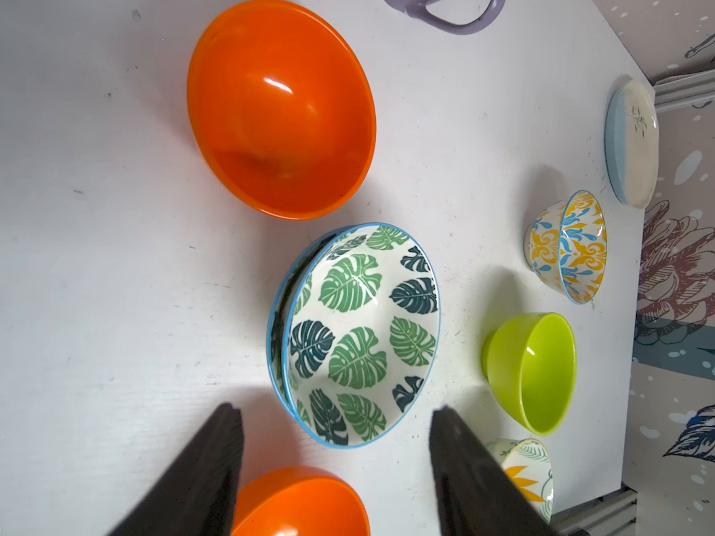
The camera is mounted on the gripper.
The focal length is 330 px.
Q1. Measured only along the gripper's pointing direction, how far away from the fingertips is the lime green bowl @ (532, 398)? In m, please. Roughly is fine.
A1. 0.18 metres.

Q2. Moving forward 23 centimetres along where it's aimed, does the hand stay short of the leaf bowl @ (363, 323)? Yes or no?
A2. No.

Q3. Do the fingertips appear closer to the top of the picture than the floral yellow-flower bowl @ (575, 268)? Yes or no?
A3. No.

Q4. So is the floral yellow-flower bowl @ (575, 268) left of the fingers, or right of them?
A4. Right.

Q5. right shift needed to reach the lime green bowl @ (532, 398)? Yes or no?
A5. Yes.

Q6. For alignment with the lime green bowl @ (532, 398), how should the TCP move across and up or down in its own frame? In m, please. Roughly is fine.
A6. 0.21 metres right, 0.23 metres down.

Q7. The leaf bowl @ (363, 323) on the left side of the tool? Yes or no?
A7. No.

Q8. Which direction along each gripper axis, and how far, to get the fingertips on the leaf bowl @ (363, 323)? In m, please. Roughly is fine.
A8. 0.02 metres right, 0.08 metres down, 0.13 metres forward.

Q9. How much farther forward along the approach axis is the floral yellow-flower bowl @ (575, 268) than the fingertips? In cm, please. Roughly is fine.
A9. 29 centimetres.

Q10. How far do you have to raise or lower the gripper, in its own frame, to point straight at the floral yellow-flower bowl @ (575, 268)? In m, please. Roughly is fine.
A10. 0.14 metres down.

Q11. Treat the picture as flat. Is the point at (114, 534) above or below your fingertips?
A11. Below.

